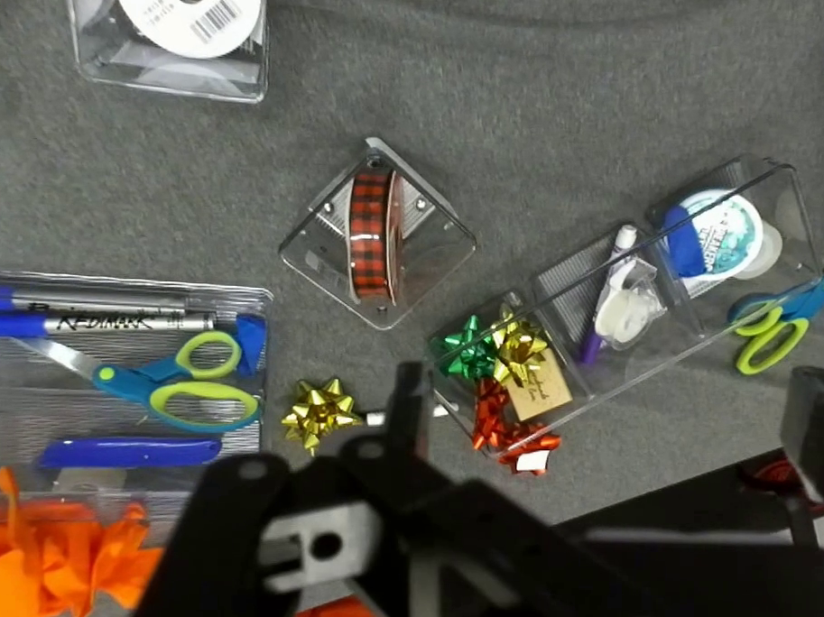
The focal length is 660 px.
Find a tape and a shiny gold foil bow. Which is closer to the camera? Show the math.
Tape: at (197, 28), depth ≈ 40.4 cm
Shiny gold foil bow: at (321, 414), depth ≈ 60.4 cm
Compare the depths: 40.4 < 60.4
Closer: tape
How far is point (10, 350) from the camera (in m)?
0.51
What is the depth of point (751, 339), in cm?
65.3
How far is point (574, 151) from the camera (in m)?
0.52
